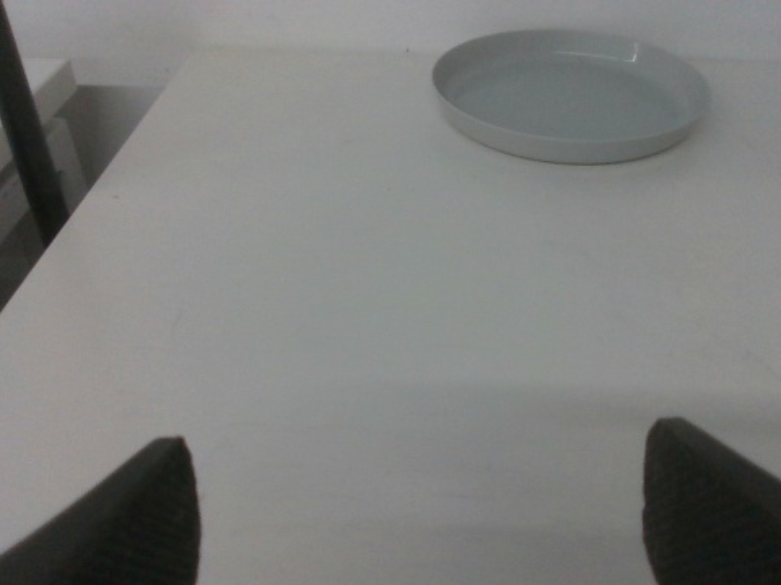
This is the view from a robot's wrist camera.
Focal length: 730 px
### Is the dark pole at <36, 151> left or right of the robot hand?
left

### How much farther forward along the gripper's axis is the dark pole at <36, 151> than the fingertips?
290 mm

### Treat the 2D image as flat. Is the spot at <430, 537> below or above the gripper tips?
below

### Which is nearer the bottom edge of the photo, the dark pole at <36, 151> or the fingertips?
the fingertips

